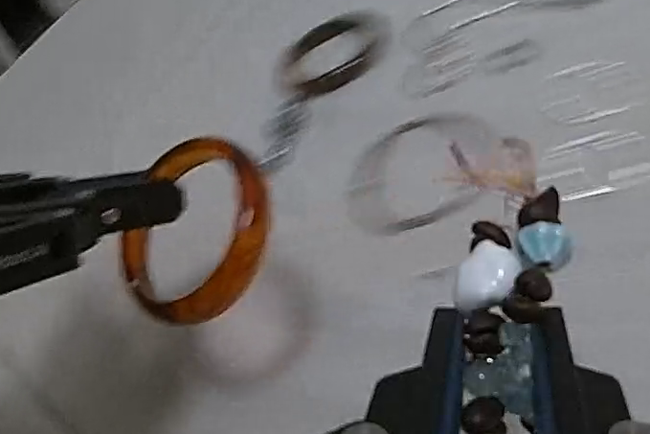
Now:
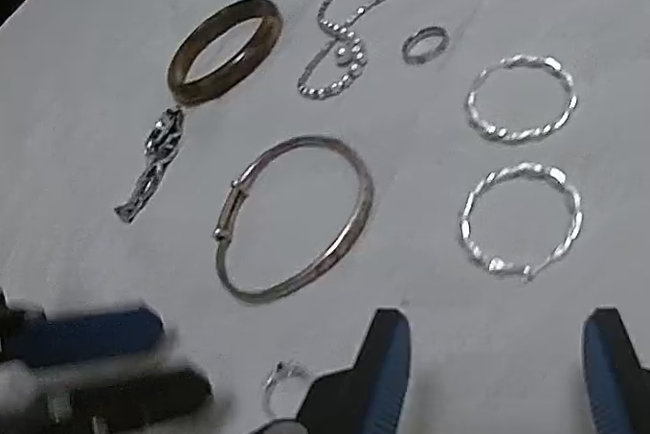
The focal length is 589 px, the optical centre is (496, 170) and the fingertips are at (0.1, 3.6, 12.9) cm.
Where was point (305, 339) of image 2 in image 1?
[429, 261]
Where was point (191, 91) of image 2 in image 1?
[310, 86]
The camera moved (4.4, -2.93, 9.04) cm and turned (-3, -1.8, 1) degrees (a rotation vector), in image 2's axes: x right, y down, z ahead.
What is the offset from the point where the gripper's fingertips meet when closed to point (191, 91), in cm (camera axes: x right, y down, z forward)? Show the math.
Match in image 1: (310, 86)
Lens distortion: too large to triangulate
Depth ≈ 27.4 cm
Right of the camera ≈ -15.8 cm
Down from the camera ≈ -4.1 cm
Offset = (right, down, depth) − fingertips = (-15.8, -4.1, 27.4) − (0.1, 3.6, 12.9) = (-15.9, -7.7, 14.5) cm
Would the fingertips close on that exact spot? no
